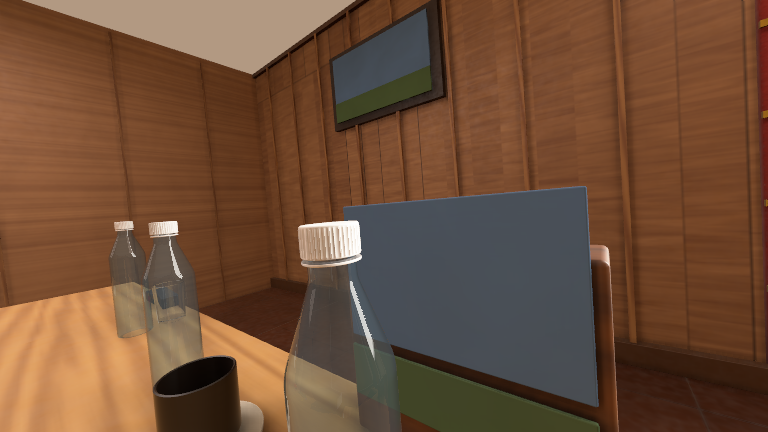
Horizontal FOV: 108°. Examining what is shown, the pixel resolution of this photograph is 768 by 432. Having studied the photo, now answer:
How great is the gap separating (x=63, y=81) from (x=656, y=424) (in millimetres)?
4763

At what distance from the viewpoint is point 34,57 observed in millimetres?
2403

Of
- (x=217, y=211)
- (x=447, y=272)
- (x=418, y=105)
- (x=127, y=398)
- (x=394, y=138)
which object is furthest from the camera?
(x=217, y=211)

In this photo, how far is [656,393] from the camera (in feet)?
4.522

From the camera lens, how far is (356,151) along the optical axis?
286.6 centimetres

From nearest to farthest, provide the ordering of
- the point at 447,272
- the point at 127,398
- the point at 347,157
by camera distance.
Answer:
the point at 447,272
the point at 127,398
the point at 347,157

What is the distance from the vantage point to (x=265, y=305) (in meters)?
3.205

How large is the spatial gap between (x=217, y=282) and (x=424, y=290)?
12.756 feet

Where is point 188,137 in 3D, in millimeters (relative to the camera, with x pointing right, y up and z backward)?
(-2286, 918, -3275)

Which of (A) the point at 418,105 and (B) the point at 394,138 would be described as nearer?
(A) the point at 418,105

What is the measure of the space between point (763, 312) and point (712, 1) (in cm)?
151.6

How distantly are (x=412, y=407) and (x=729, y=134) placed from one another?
205.1 centimetres

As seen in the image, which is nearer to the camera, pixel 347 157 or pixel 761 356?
pixel 761 356

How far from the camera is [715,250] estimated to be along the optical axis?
1.414 metres

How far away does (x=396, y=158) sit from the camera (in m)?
2.568

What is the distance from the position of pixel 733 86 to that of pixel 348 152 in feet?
8.509

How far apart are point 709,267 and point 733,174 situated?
0.471 m

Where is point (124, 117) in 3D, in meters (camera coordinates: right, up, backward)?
(-2.633, 0.999, -2.842)

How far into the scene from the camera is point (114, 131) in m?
2.779

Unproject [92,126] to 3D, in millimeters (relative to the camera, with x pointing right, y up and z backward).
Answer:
(-2769, 850, -2660)

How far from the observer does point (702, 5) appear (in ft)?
4.520

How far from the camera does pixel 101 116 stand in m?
2.711

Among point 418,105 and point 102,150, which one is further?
point 102,150
